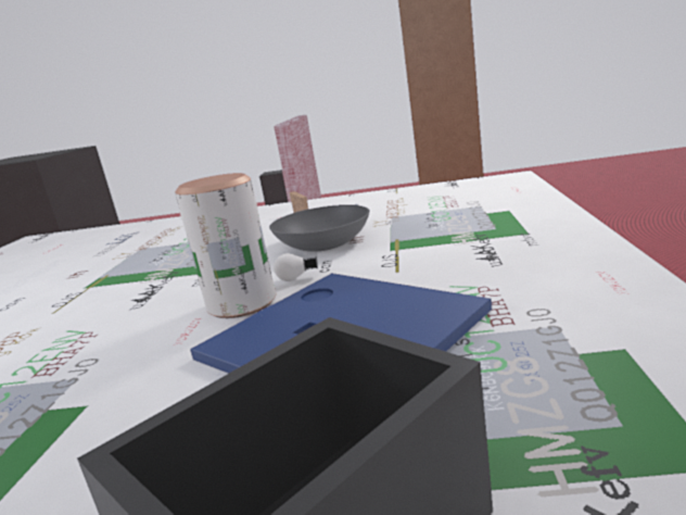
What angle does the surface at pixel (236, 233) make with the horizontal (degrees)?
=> 90°
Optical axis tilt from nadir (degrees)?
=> 72°
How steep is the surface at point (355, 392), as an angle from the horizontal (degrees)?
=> 90°
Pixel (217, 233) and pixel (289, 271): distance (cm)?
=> 10cm
